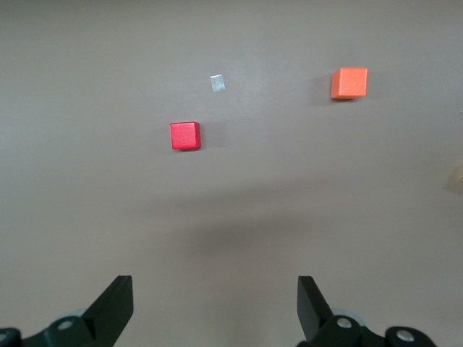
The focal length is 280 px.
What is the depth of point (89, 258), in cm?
61.8
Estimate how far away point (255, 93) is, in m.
0.56
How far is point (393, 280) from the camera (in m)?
0.62
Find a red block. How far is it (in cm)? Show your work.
Position in the image: (185, 135)
Endpoints: (170, 137), (200, 134)
Size in the image = sqrt((200 - 170)^2 + (137 - 134)^2) = 30 px
Actual size: about 5.5 cm
Depth = focal length * actual size / size in the image = 280 * 5.5 / 30 = 51.3 cm
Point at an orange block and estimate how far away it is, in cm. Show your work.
Position in the image: (348, 79)
Endpoints: (331, 83), (366, 83)
Size in the image = 366 - 331 = 35 px
Actual size: about 6.1 cm
Depth = focal length * actual size / size in the image = 280 * 6.1 / 35 = 48.8 cm
